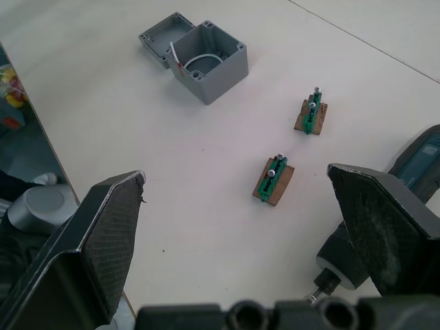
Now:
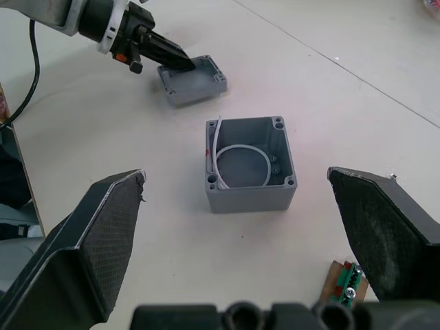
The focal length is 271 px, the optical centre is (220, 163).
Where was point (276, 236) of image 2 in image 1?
[228, 149]
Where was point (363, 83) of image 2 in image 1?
[315, 18]
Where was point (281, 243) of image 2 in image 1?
[232, 153]
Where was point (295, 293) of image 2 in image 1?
[240, 187]
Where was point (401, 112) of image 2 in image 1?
[345, 41]
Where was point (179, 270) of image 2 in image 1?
[156, 179]
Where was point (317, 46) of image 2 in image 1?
out of view
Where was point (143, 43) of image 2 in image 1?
moved
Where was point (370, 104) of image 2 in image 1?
[318, 37]
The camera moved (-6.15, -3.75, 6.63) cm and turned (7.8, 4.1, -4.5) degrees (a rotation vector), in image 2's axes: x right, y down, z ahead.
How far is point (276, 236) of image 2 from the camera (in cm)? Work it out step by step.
In image 1: (228, 149)
Lens distortion: small
Without the rotation = (228, 149) rotated by (-7.8, -4.1, 4.5) degrees = (208, 186)
Parallax in x = 208 - 276 = -68 px
Pixels from centre = 208 - 220 = -12 px
Depth = (focal length · move right - pixels from centre · move ahead) / parallax = (271 · (-6.15) - (-12) · 6.63) / (-68) = (-1666.65 - (-79.56)) / (-68) = -1587.09 / (-68) = 23.3 cm
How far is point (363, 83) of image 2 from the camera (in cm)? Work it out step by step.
In image 1: (315, 18)
Lens distortion: small
Without the rotation = (315, 18) rotated by (-7.8, -4.1, 4.5) degrees = (298, 71)
Parallax in x = 298 - 363 = -65 px
Pixels from centre = 298 - 220 = 78 px
Depth = (focal length · move right - pixels from centre · move ahead) / parallax = (271 · (-6.15) - 78 · 6.63) / (-65) = (-1666.65 - 517.14) / (-65) = -2183.79 / (-65) = 33.6 cm
